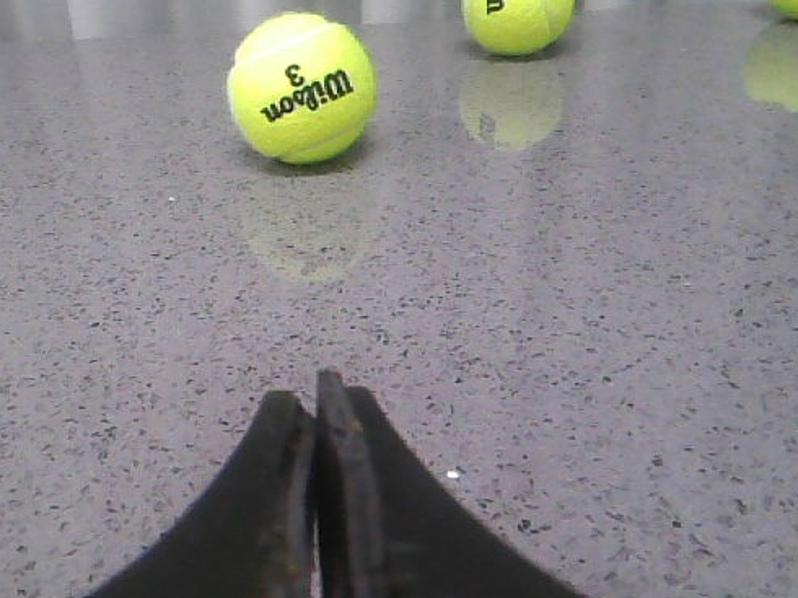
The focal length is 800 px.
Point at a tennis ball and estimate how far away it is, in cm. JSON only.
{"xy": [302, 77], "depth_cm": 34.2}
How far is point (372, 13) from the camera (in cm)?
63.0
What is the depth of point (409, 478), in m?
0.09
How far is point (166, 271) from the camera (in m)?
0.30
